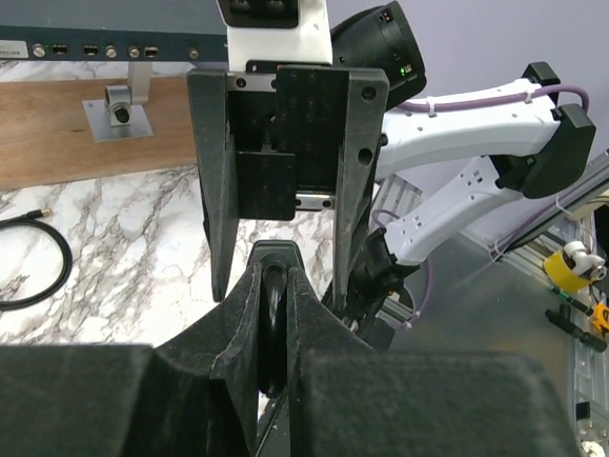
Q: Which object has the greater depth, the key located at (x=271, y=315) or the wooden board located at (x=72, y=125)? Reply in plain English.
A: Of the key located at (x=271, y=315) and the wooden board located at (x=72, y=125), the one farther from the camera is the wooden board.
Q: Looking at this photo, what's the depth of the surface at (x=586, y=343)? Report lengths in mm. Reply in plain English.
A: From where the picture was taken, the surface at (x=586, y=343) is about 866mm away.
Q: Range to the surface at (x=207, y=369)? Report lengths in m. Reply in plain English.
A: The depth of the surface at (x=207, y=369) is 0.06m.
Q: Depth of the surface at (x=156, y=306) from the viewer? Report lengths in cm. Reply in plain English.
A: The distance between the lens and the surface at (x=156, y=306) is 60cm.
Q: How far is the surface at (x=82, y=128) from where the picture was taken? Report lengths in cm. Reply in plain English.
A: The surface at (x=82, y=128) appears at a camera distance of 70cm.
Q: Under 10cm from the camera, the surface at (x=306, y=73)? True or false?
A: false
